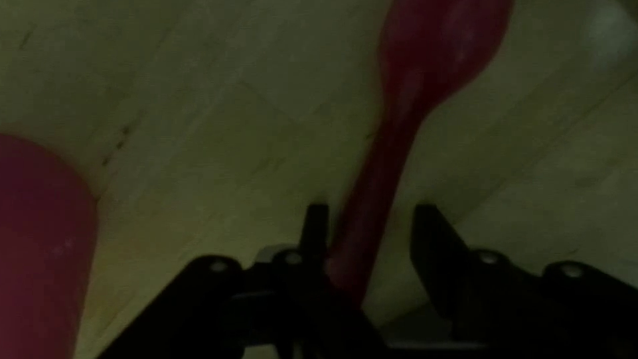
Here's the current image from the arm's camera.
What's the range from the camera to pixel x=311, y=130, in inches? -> 6 inches
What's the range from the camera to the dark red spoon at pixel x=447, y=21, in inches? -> 5 inches
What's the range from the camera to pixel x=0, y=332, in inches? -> 3 inches
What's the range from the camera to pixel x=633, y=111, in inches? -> 6 inches
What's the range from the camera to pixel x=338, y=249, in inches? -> 5 inches
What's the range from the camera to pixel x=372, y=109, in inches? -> 6 inches
